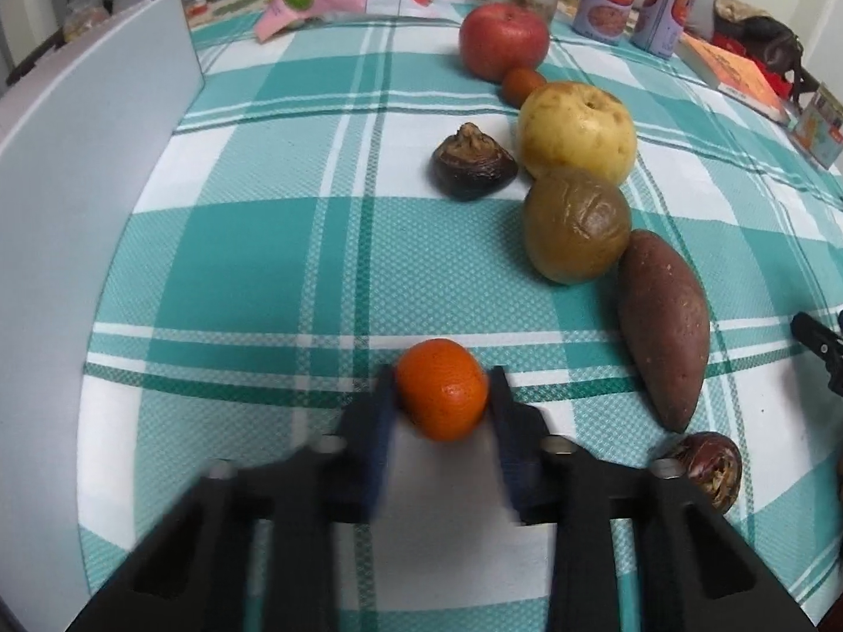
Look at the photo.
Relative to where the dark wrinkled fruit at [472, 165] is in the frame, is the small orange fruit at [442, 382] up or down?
Down
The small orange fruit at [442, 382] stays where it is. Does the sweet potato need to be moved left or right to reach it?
Left
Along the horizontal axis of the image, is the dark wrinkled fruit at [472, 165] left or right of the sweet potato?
Left
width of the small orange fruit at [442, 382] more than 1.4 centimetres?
Yes
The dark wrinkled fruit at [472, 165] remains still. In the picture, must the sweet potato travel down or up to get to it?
Up
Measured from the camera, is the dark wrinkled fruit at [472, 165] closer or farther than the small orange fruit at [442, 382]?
Farther
